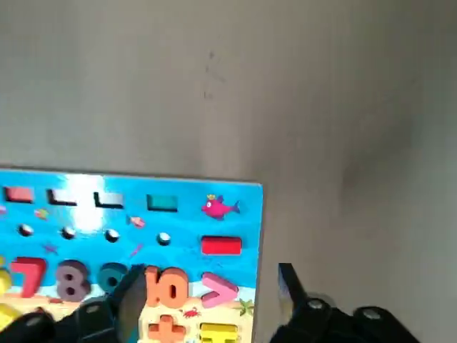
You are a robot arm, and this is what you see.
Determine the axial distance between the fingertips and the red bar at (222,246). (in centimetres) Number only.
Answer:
6.9
